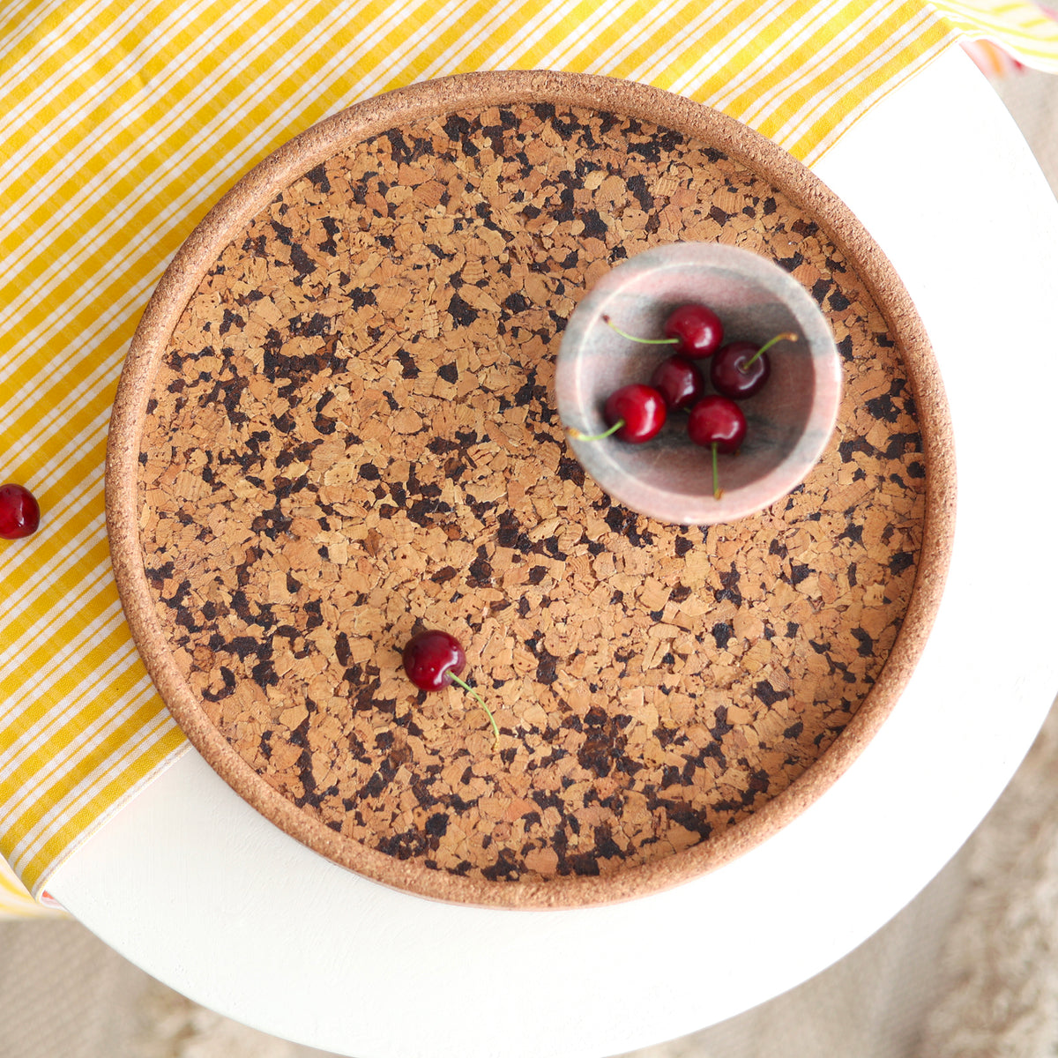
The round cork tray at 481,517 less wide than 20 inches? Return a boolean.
true
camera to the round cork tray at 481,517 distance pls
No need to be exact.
around 22 inches
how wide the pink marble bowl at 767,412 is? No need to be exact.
around 4 inches
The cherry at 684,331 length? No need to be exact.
around 2 inches
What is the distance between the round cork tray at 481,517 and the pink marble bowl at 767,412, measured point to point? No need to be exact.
around 5 inches
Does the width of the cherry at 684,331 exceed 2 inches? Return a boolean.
false
